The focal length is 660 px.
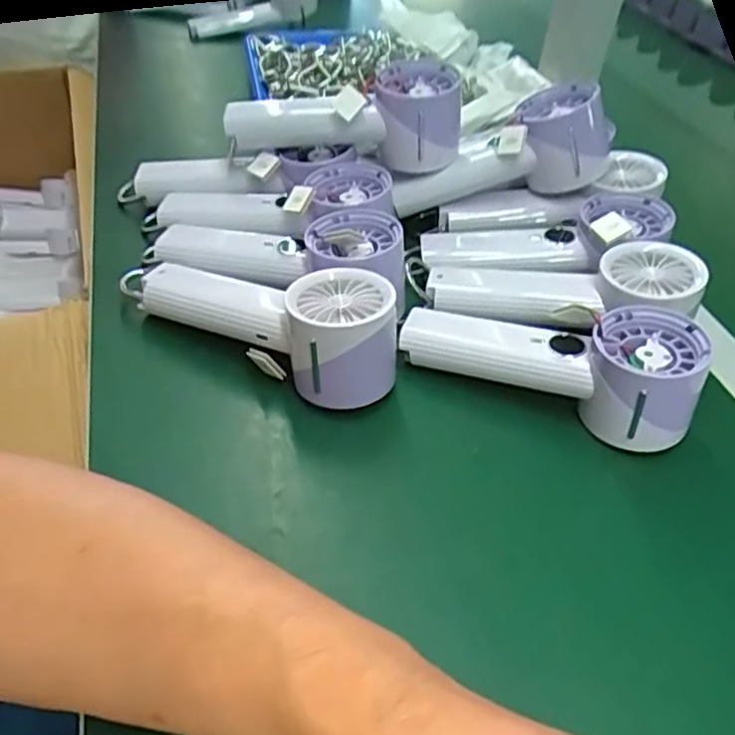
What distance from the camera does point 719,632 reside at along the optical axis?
1.019 ft

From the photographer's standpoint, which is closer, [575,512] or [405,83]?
[575,512]

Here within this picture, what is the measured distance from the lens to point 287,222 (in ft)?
1.490

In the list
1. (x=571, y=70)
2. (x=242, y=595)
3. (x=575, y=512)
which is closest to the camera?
(x=242, y=595)

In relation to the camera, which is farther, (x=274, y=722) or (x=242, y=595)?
(x=242, y=595)

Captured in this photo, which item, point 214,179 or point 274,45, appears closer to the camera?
point 214,179

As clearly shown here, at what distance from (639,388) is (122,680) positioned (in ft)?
0.918

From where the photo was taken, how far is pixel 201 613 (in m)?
0.225

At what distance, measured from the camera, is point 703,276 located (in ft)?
1.327

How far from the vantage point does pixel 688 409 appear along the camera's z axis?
1.234 ft

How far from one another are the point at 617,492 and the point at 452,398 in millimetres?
109

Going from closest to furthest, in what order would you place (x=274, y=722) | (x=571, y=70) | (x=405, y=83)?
1. (x=274, y=722)
2. (x=405, y=83)
3. (x=571, y=70)

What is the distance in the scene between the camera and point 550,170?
0.492 meters

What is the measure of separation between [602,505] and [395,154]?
28.6 centimetres

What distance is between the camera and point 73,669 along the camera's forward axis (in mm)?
233

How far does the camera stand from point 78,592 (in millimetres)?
235

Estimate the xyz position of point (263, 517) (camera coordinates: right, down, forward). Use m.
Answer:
(-0.054, 0.078, 0.340)

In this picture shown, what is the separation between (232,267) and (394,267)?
0.363ft

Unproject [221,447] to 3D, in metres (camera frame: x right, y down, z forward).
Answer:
(-0.087, 0.048, 0.391)

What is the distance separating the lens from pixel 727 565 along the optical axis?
332 mm

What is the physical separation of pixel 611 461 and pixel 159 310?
295mm

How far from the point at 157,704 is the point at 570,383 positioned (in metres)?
0.270

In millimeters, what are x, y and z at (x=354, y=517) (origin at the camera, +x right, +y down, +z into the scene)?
(-7, 78, 342)
